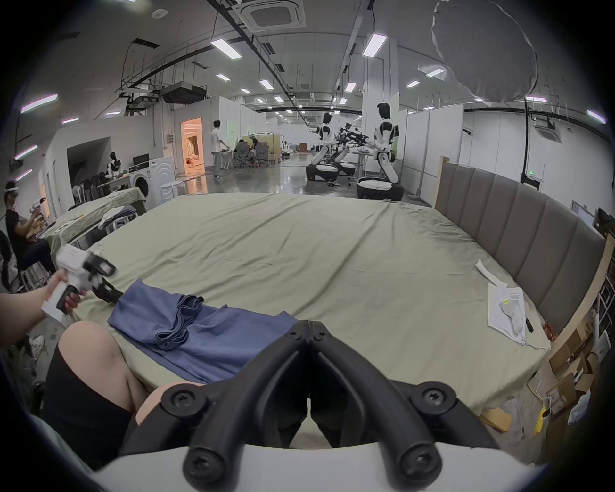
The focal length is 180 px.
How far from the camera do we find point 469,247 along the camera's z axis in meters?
0.603

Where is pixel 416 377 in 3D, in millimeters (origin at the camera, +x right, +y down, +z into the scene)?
(185, 222, 219)

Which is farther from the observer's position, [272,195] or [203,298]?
[272,195]

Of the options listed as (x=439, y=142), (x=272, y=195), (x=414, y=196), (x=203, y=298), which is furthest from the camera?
(x=414, y=196)

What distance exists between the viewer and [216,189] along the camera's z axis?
12.151 feet

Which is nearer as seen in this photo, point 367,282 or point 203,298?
point 203,298

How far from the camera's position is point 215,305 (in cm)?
34.7

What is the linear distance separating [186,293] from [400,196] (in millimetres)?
2829

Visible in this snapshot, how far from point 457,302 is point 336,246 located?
40.3 cm

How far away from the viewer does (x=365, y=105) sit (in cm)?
471.0

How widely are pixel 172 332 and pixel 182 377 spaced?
0.274 feet

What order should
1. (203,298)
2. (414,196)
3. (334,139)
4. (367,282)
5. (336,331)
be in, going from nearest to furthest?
(336,331) → (203,298) → (367,282) → (414,196) → (334,139)

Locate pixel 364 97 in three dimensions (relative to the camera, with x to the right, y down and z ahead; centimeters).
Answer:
(192.5, -500.6, 461.8)

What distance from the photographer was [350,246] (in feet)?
1.919

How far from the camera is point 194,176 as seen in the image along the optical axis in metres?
5.556

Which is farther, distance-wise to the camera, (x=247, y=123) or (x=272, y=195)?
(x=247, y=123)

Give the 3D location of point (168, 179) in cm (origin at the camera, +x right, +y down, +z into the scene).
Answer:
(-225.6, -108.0, 227.0)

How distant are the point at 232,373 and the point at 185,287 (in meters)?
0.266

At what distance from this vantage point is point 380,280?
1.448ft

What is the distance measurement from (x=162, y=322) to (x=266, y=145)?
730.8 centimetres

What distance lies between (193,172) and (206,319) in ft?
27.193

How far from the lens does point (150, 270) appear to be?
1.366 ft

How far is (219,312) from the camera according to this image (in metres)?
0.327
